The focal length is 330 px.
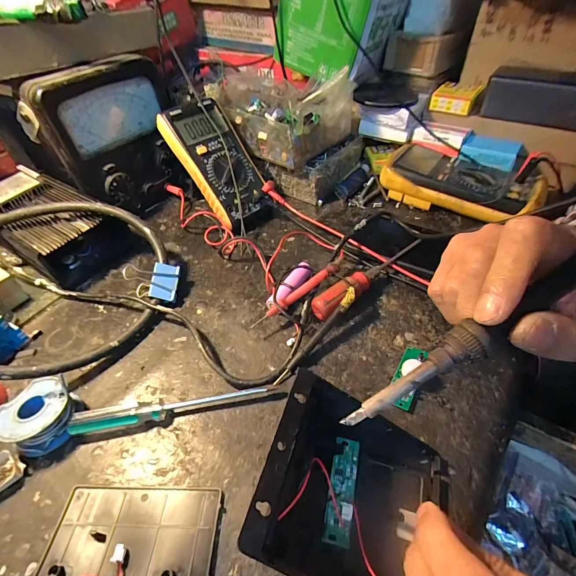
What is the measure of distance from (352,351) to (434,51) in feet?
1.41

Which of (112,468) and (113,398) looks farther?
(113,398)

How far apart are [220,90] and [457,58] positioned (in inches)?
13.90

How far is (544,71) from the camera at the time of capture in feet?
1.35

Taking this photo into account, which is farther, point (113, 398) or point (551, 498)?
point (551, 498)

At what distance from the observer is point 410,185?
0.42m

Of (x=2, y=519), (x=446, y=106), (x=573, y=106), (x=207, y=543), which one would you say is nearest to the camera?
(x=207, y=543)

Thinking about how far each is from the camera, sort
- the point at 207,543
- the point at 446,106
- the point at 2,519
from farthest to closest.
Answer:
the point at 446,106, the point at 2,519, the point at 207,543

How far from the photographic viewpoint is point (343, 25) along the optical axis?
17.28 inches

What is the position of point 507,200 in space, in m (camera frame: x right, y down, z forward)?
(0.254, -0.101, 0.382)

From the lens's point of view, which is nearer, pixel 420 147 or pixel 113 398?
pixel 113 398

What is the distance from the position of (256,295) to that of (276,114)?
23.3 centimetres

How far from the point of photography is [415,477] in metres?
0.22

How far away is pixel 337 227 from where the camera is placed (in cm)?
43.9

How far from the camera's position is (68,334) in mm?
347

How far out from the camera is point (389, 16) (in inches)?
17.04

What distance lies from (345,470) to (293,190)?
14.68 inches

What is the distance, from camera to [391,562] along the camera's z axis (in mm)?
194

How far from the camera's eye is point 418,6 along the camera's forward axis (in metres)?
0.45

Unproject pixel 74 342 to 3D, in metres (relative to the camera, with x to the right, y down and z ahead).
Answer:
(-0.217, 0.055, 0.337)

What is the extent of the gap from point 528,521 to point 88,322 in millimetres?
472

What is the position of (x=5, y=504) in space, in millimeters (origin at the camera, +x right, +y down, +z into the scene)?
(-200, 154, 235)

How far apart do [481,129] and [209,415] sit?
49.6 centimetres
